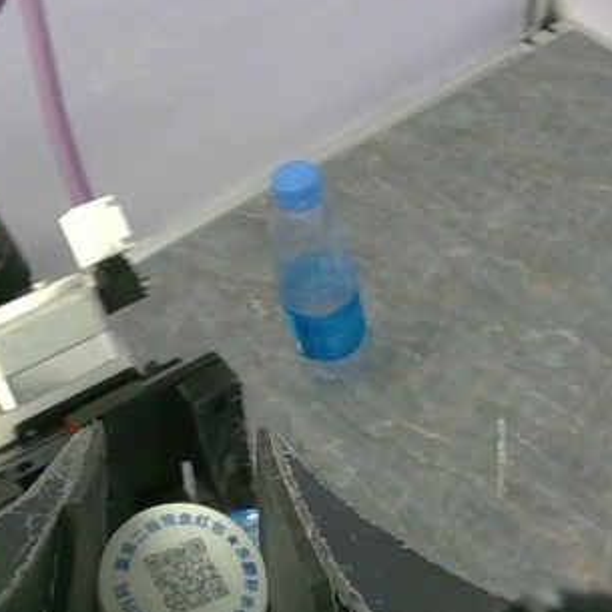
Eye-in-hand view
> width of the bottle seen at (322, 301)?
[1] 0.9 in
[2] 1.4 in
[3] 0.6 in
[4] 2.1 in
4
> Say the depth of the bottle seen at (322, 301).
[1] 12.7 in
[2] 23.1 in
2
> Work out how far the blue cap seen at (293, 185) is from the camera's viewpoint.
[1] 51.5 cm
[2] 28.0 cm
1
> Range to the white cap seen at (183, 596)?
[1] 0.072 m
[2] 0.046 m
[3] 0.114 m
3
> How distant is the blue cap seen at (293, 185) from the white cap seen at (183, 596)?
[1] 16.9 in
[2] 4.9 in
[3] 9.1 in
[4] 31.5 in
1
